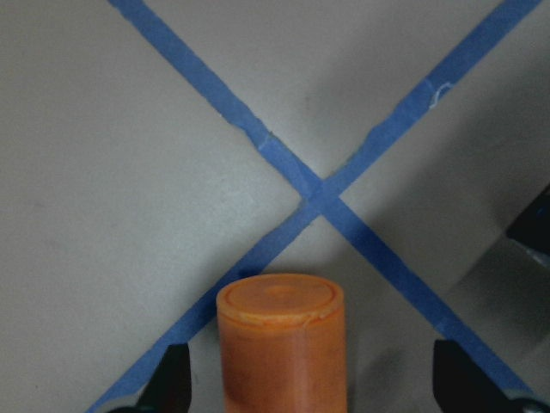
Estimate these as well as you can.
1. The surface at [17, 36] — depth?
7 inches
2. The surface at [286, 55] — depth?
6 inches
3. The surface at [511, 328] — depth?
6 inches
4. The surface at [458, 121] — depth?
6 inches
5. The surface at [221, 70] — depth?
6 inches
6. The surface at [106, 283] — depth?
7 inches
